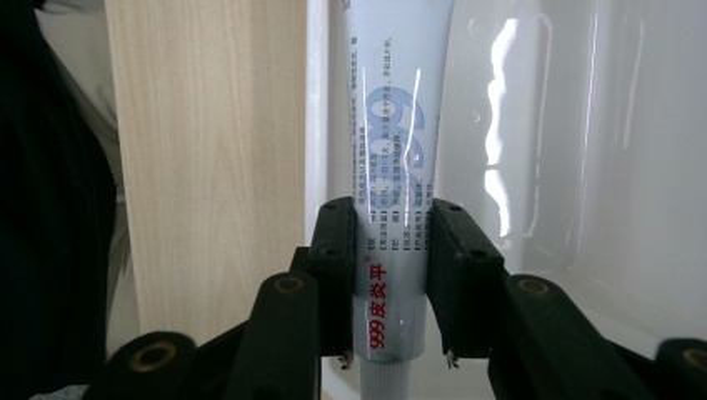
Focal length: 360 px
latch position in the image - no latch visible
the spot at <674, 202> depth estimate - 24.6 cm
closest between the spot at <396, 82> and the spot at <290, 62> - the spot at <396, 82>
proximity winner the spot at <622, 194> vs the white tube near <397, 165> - the white tube near <397, 165>
